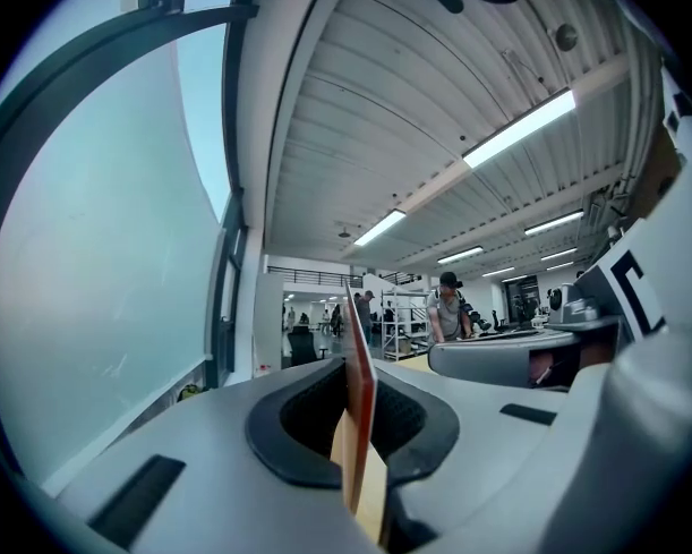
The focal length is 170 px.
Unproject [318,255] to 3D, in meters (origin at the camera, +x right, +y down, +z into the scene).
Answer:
(-0.662, -0.524, 4.101)

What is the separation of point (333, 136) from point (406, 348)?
15.225 feet

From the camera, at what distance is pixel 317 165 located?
69.39 inches

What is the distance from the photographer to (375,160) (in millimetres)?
1680

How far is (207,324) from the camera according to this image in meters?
1.231

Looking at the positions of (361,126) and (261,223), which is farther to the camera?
(261,223)

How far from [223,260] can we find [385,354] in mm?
4304

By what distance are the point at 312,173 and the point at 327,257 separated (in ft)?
7.982

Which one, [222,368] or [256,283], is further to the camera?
[256,283]

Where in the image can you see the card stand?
(358, 373)

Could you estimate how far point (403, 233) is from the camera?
3.411 metres

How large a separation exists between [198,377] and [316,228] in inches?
113.40

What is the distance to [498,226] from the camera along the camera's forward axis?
2.571 metres

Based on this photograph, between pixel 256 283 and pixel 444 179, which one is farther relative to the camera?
pixel 256 283

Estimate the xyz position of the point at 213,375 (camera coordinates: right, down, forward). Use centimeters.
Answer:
(-118.2, 88.2, 117.0)

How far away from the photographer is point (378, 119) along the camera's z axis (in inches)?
47.39

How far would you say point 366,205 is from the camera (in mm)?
2518

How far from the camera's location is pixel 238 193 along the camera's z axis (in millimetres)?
1625
